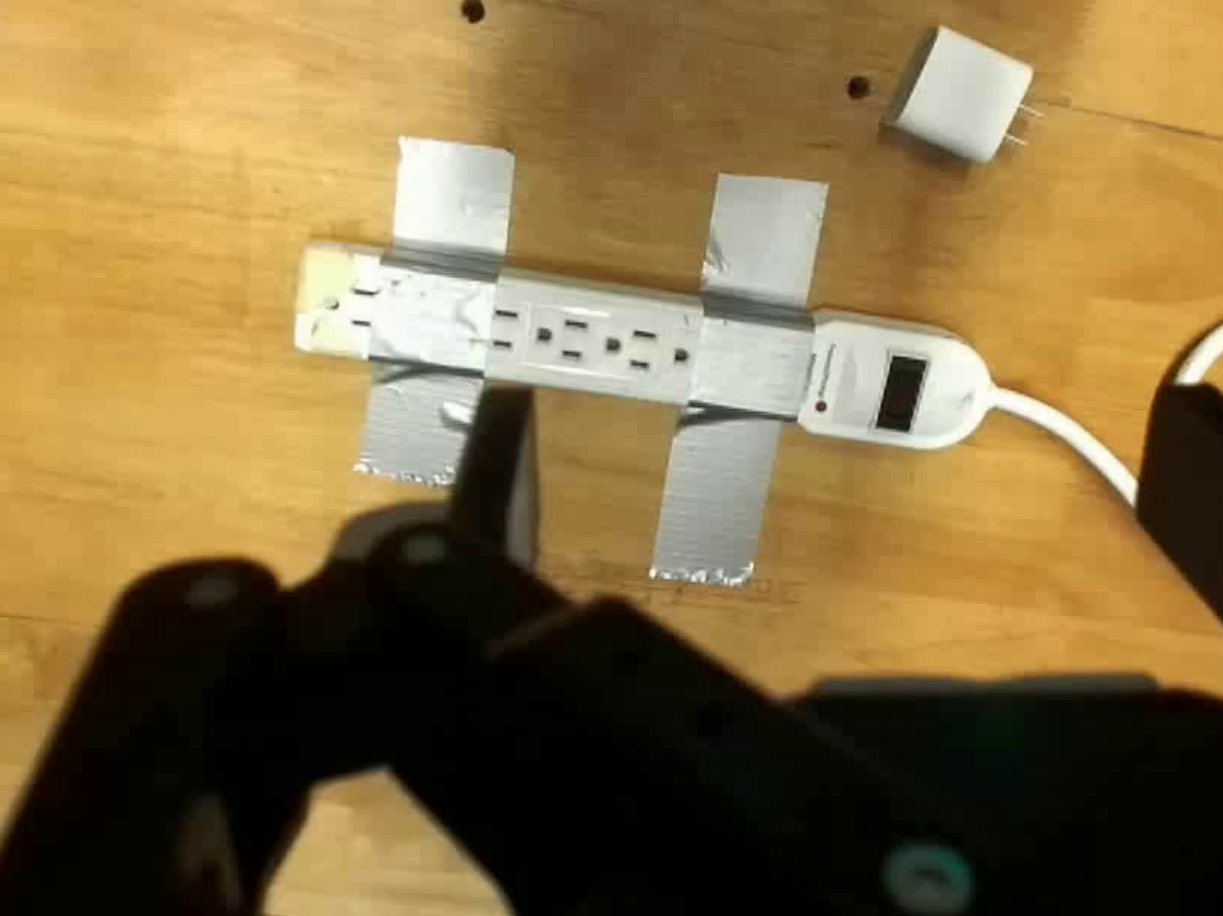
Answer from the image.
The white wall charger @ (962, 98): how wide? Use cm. 4.7 cm.
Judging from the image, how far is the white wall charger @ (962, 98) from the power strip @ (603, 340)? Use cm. 17.2 cm.
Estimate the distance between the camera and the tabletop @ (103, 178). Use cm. 45.7 cm.
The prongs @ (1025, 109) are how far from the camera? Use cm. 45.8 cm.
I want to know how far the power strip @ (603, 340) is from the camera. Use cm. 45.3 cm.
